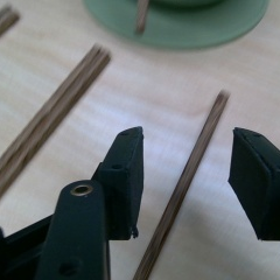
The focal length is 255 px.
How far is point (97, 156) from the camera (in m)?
0.146
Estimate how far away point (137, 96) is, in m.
0.165
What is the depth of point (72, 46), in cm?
18.3
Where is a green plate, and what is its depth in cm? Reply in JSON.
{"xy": [212, 26], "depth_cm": 19.1}
